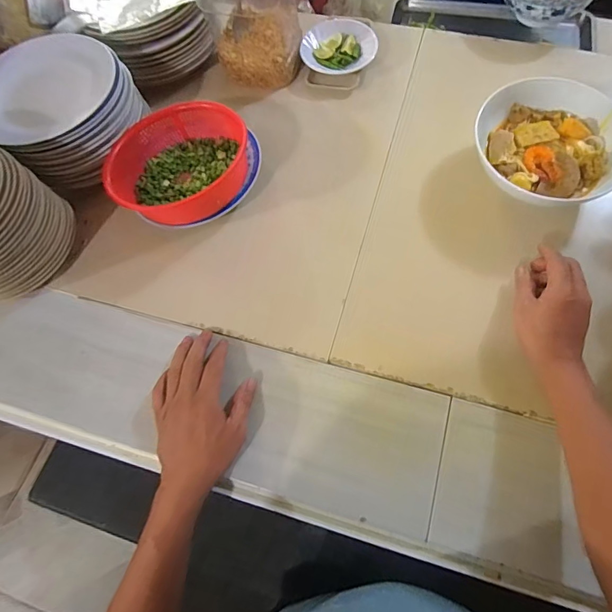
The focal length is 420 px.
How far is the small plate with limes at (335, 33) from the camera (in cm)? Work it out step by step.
Edges: (300, 46), (378, 46)
True size ≈ 13.1 cm
Size in pixels = 378 − 300 = 78 px
Distance from the camera = focal length × true size / size in pixels = 420 × 13.1 / 78 = 70.5 cm
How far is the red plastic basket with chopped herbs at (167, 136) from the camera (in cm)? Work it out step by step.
Edges: (103, 166), (248, 165)
True size ≈ 20.4 cm
Size in pixels = √((248 − 103)² + (166 − 165)²) = 145 px
Distance from the camera = focal length × true size / size in pixels = 420 × 20.4 / 145 = 59.1 cm
